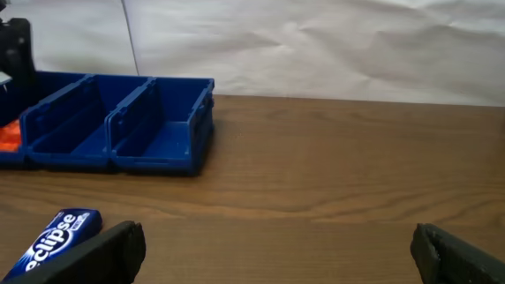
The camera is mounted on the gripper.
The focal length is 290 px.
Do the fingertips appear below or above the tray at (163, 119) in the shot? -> Below.
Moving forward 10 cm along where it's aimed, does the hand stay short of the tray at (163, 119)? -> Yes.
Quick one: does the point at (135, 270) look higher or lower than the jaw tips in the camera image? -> Lower.
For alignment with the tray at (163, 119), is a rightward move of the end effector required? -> No.
